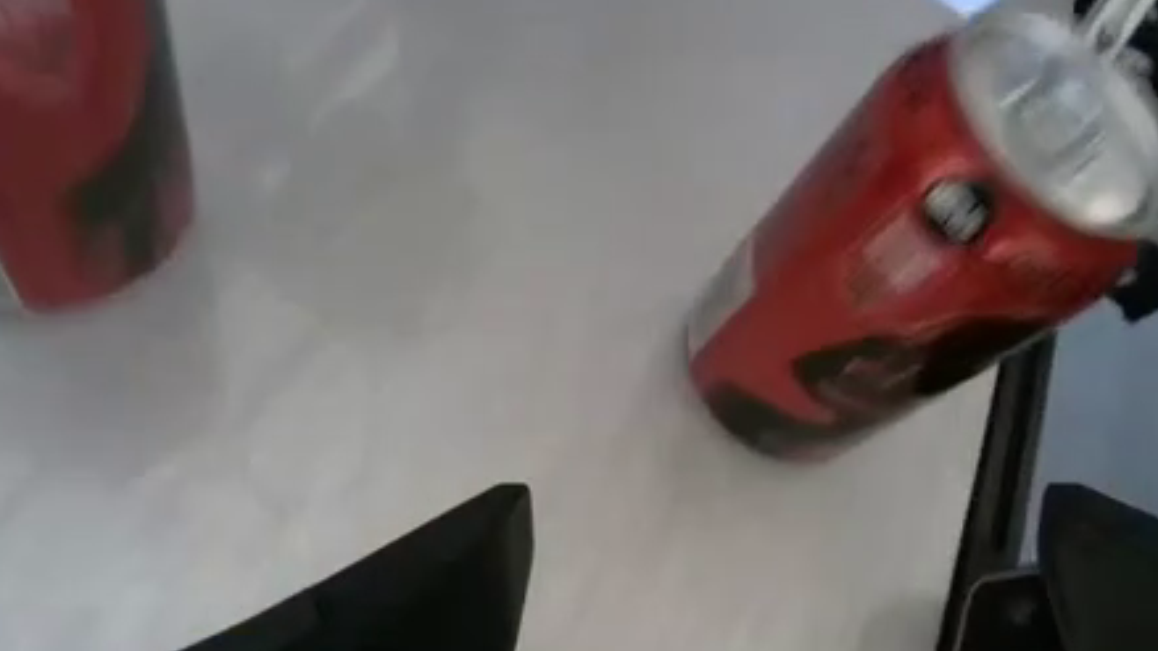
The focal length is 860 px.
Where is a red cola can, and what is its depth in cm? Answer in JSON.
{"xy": [961, 220], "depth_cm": 15.7}
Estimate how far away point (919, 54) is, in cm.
17.0
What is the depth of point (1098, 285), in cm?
16.6
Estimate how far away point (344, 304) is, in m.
0.220
